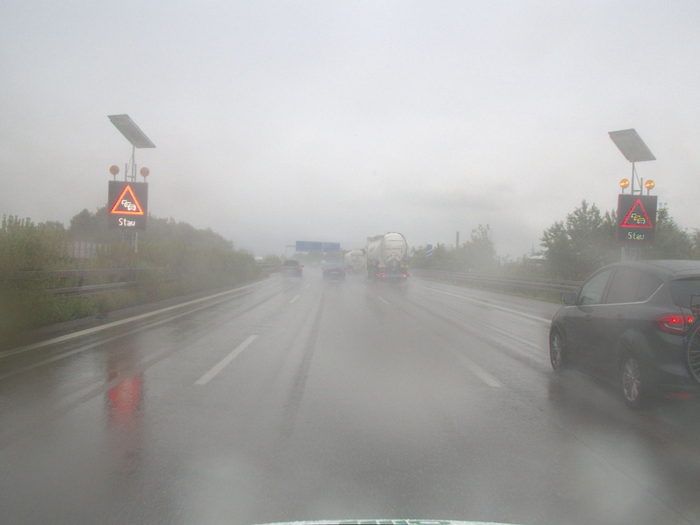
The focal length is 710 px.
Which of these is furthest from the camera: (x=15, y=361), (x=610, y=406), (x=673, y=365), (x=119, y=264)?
(x=119, y=264)

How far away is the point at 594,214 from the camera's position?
45.5 metres

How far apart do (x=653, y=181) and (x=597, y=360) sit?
19756mm

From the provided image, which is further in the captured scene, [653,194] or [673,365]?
[653,194]

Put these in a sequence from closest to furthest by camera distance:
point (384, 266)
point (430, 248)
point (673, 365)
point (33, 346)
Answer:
point (673, 365)
point (33, 346)
point (384, 266)
point (430, 248)

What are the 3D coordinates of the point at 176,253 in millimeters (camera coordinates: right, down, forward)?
(-7775, -369, 31831)

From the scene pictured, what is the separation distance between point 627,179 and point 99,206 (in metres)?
19.7

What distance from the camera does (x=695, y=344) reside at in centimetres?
597

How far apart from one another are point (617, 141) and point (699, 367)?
2253cm

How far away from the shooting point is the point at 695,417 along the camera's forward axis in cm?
624

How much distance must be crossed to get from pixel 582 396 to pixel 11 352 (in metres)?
9.03

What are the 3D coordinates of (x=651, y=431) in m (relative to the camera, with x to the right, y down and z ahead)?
(2.70, 1.44, 6.31)

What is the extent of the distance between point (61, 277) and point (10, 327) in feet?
11.7

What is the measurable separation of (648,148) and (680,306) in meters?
22.2

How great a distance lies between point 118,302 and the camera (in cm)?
2060

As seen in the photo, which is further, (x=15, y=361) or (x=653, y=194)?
(x=653, y=194)

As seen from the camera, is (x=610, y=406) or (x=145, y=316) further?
(x=145, y=316)

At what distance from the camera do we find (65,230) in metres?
23.3

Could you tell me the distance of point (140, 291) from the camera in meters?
23.6

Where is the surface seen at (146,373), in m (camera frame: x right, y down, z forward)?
(-7.65, 4.00, 26.67)

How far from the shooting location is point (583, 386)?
27.9 ft

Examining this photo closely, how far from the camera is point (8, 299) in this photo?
1339 centimetres

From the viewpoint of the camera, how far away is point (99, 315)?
18.8m
